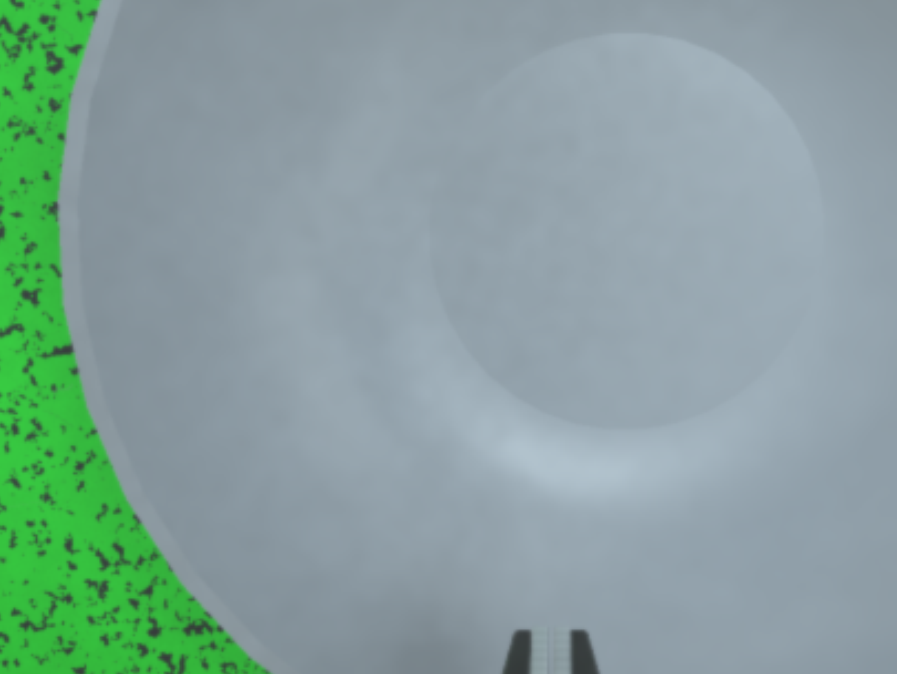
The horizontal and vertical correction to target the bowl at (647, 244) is 2.0cm to the right and 5.3cm up.
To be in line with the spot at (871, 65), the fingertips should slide 6.3cm to the right.
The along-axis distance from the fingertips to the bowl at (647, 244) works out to 7.1cm.
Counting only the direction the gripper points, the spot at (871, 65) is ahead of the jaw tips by 6.7cm.
